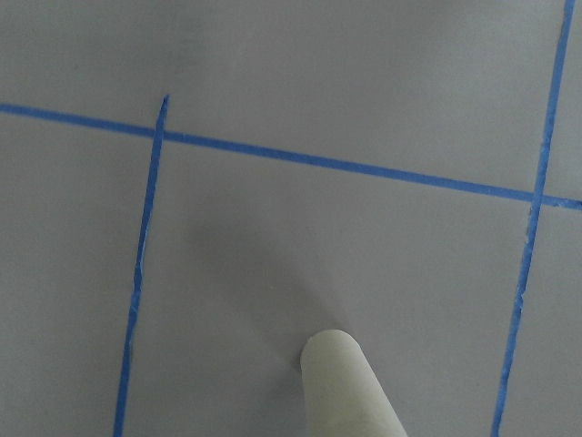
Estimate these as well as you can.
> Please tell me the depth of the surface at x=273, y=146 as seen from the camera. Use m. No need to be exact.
0.43 m
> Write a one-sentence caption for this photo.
A pale, round-tipped cylinder reaches over a grey surface marked with crossing blue lines.
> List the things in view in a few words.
grey surface, blue lines, pale rounded cylinder
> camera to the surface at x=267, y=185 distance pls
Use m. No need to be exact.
0.43 m
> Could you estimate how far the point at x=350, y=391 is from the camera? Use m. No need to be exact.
0.30 m
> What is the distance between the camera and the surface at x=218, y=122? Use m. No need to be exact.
0.43 m
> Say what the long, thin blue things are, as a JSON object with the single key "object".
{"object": "lines"}
